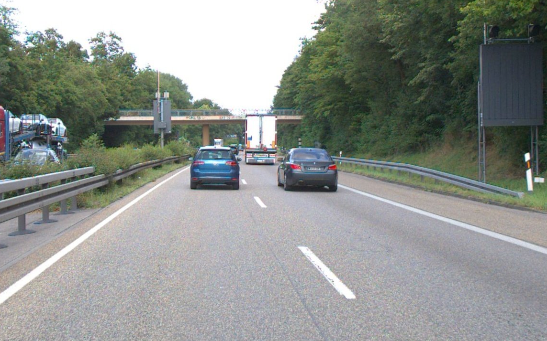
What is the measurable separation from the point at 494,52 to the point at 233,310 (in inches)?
884

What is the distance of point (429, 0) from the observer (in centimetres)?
3661

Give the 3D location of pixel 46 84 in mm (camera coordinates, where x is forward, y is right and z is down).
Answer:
(70701, -21240, -7636)

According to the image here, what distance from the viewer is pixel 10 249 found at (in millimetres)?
11944

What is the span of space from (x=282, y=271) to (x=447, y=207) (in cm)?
1234

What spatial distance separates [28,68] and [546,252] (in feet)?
213

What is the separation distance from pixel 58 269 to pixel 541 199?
47.6 ft

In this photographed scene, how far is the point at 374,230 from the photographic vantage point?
1497 centimetres

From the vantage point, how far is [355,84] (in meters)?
58.1

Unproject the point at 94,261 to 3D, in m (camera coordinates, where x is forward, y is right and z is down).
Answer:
(10.33, -2.42, 1.18)

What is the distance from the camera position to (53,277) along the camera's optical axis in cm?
909

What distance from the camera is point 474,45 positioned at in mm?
29342

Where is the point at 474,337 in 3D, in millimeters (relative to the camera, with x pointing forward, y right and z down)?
(6600, 1661, 1319)

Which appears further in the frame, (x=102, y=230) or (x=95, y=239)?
(x=102, y=230)

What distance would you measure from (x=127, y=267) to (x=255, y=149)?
5264 centimetres

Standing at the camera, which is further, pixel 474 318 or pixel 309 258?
pixel 309 258

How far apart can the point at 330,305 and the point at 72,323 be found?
8.36 feet

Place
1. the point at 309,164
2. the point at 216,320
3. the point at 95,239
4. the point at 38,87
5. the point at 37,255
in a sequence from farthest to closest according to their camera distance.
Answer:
the point at 38,87, the point at 309,164, the point at 95,239, the point at 37,255, the point at 216,320

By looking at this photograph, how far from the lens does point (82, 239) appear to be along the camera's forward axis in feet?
42.3

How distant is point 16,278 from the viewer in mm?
8975

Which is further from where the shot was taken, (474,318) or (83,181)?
(83,181)

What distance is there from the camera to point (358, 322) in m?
7.11

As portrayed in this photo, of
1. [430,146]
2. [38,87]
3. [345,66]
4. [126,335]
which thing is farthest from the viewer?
[38,87]
